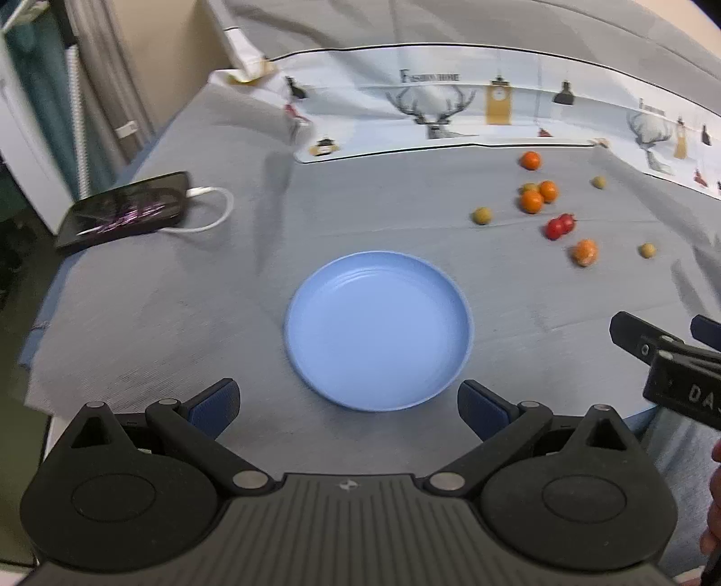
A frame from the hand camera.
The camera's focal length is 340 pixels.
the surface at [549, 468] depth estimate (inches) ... 2
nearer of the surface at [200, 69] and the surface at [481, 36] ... surface at [481, 36]
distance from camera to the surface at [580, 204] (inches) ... 19
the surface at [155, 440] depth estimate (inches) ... 3
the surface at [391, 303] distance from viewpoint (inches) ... 15
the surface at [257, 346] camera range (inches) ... 12
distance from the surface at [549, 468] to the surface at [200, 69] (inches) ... 41
